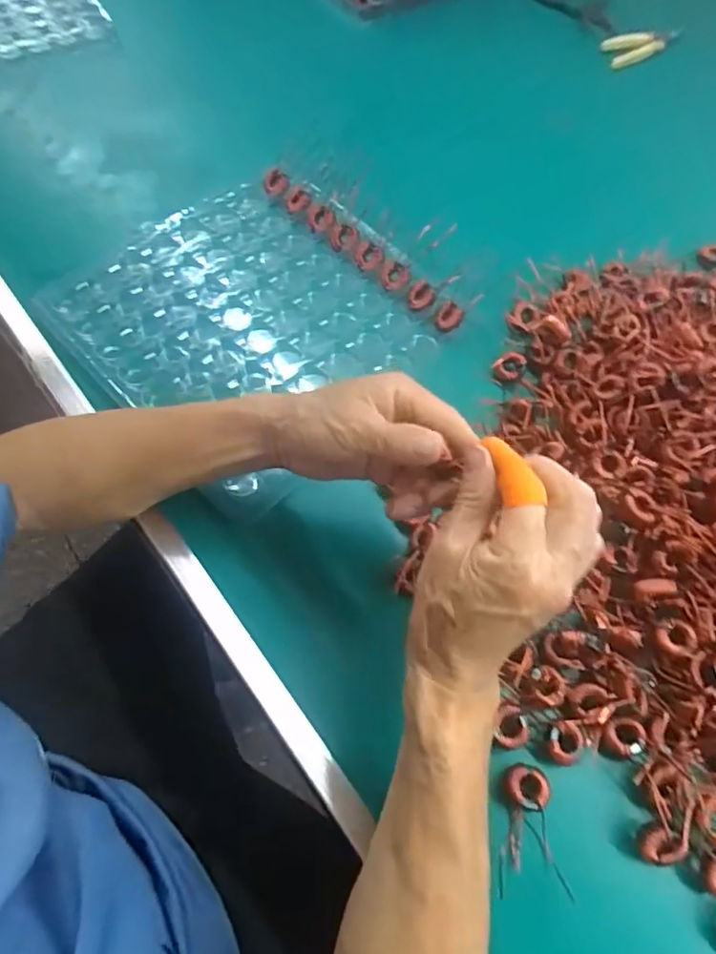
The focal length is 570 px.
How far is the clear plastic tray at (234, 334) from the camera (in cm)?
50.5
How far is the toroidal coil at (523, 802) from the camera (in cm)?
34.8
